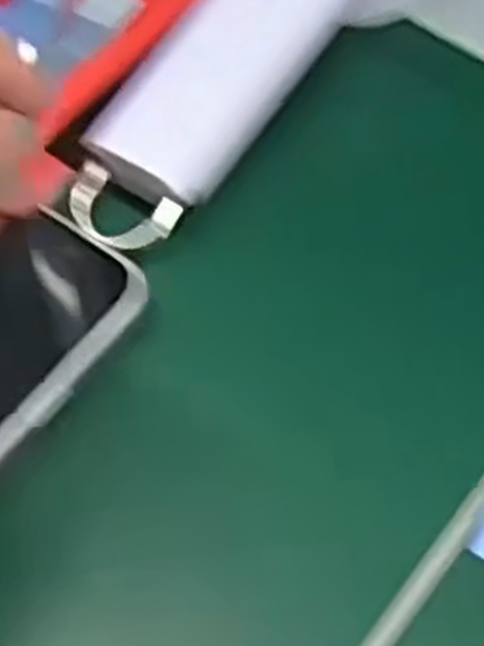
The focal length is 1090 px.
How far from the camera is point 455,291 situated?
40.8cm

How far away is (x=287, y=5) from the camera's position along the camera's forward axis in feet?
1.27

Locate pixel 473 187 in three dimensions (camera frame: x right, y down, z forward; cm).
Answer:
(8.7, -5.0, 40.9)

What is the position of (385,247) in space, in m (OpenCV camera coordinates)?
(0.053, -0.028, 0.406)

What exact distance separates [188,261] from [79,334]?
0.185 feet

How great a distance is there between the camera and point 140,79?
383 mm

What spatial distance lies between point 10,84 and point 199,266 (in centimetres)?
13.3

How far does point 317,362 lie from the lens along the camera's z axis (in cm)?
39.8

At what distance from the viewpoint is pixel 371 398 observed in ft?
1.32

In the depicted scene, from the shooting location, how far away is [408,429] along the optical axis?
1.325 ft

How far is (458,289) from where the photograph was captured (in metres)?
0.41

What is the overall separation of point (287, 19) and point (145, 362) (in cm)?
12.9

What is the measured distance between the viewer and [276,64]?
1.274 ft

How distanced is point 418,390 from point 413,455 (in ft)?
0.08

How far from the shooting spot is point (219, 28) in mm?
385

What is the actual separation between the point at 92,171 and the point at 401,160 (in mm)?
114

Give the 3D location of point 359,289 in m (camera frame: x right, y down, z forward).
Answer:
(0.043, -0.012, 0.402)

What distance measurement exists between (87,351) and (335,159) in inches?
4.91
